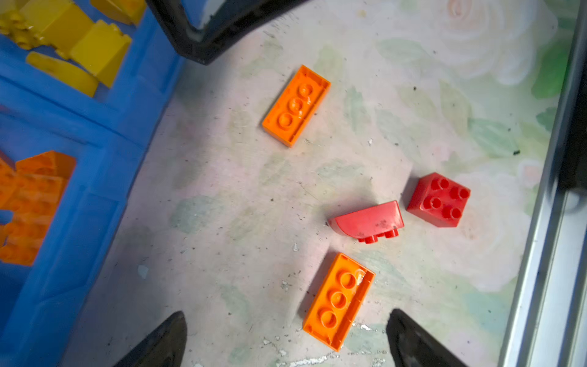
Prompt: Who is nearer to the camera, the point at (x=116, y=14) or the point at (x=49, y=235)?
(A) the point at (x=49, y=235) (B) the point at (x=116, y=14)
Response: (A)

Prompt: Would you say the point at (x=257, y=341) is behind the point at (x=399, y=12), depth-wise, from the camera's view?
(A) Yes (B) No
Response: (B)

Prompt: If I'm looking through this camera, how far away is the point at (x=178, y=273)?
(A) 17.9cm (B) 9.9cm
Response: (A)

